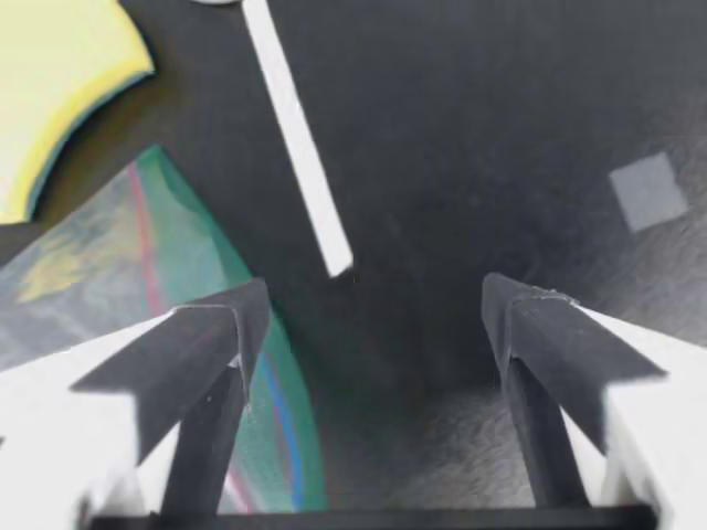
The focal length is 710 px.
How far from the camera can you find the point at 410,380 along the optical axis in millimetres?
234

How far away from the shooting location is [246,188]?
253mm

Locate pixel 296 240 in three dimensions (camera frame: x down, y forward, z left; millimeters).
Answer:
(-7, 248, 28)

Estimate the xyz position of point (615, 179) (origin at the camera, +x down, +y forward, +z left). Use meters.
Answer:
(-0.026, 0.225, -0.077)

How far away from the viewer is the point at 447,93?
24.2cm

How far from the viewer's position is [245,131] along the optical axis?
0.256 meters

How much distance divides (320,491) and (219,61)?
159 mm

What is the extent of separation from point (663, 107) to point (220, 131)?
15.2 cm

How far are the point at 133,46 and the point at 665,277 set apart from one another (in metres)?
0.200

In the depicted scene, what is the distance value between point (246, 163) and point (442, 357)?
0.098 metres

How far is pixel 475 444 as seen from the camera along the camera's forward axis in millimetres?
227

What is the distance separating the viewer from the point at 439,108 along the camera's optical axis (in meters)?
0.242

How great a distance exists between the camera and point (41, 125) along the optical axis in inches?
10.13

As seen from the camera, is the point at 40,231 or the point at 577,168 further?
the point at 40,231

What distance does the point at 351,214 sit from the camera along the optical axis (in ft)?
0.801

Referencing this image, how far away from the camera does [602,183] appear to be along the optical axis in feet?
0.742

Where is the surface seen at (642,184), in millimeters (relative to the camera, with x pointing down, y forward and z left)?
(-24, 223, -85)

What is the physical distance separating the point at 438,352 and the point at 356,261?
4.2cm

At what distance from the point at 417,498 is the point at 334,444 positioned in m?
0.033
